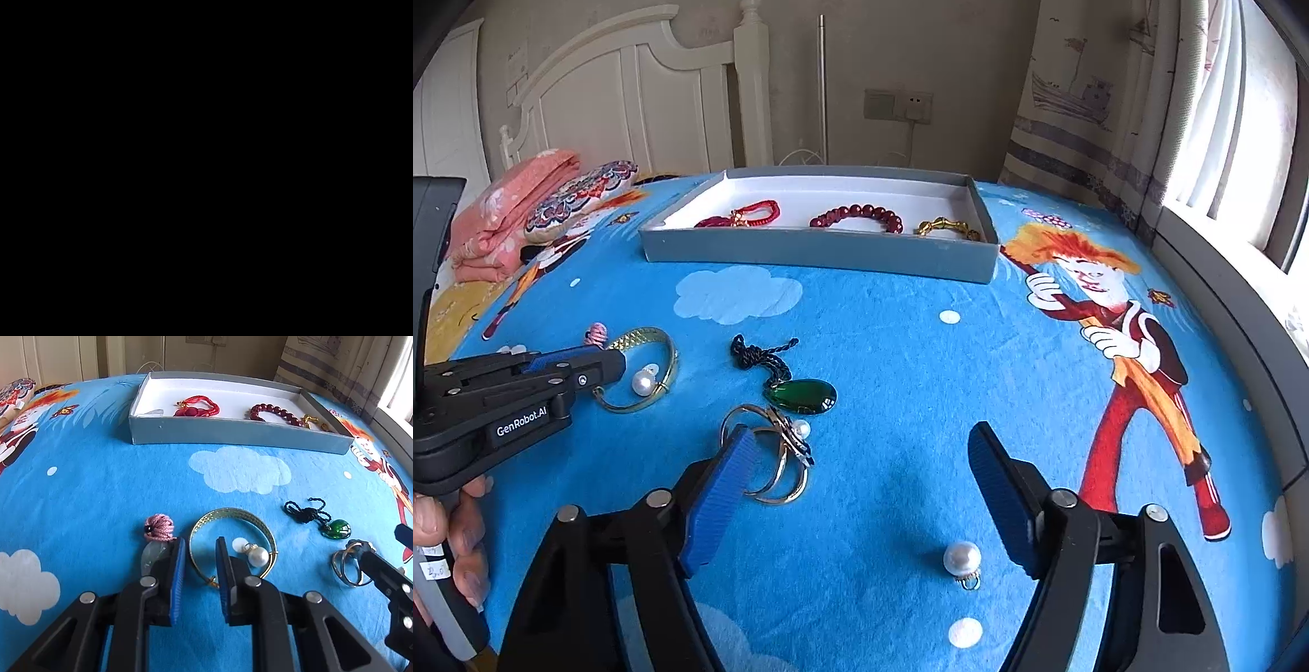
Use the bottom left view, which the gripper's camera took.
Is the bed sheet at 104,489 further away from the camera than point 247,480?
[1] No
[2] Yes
[1]
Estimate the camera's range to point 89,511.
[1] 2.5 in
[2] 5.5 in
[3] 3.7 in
[2]
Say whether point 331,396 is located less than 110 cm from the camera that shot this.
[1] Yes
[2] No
[1]
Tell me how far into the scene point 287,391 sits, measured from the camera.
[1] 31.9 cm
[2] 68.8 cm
[1]
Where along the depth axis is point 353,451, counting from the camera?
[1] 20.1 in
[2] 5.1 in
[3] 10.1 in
[3]
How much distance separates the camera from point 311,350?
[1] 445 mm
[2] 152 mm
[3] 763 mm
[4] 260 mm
[1]
